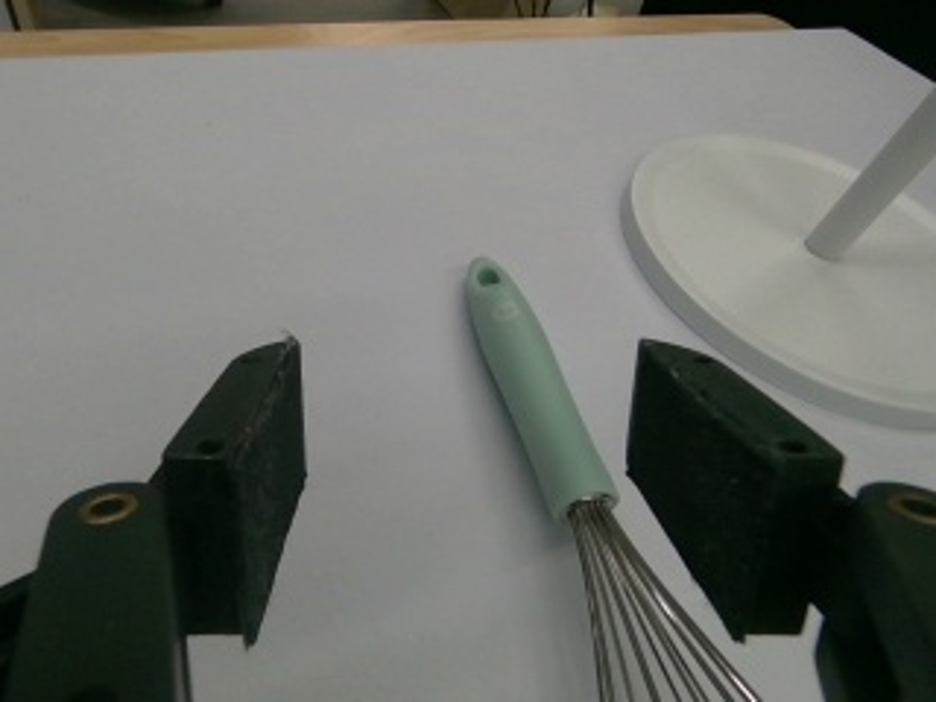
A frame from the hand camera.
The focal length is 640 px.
the mint-green handle how wide
In millimeters, please. A rough figure will do. Use a full sentence. The mint-green handle measures 22 millimeters across.
At what distance from the camera does the mint-green handle appear? In millimeters, please. A rough figure will do. Use a full sentence. From the lens, the mint-green handle is about 202 millimeters away.
